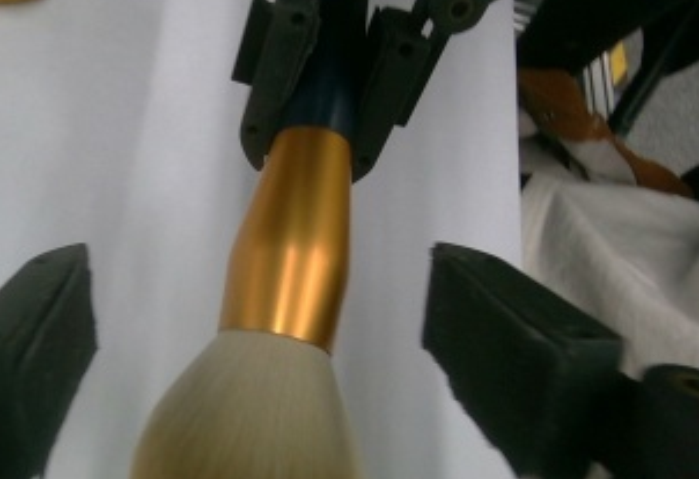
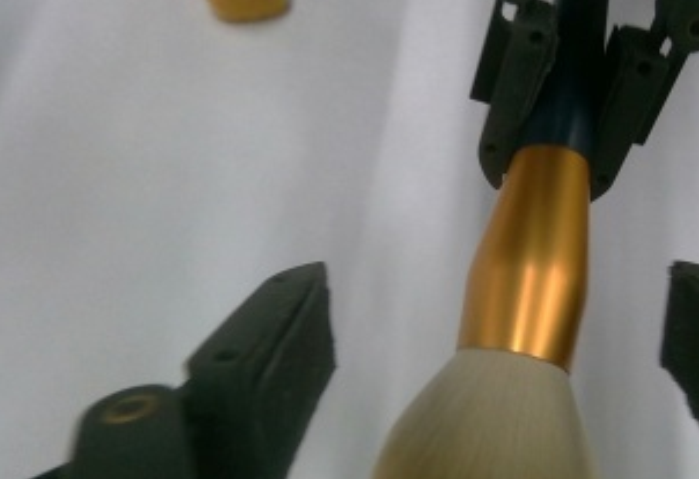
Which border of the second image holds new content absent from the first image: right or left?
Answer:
left
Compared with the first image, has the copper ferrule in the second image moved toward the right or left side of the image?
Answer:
right
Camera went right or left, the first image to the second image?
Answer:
left
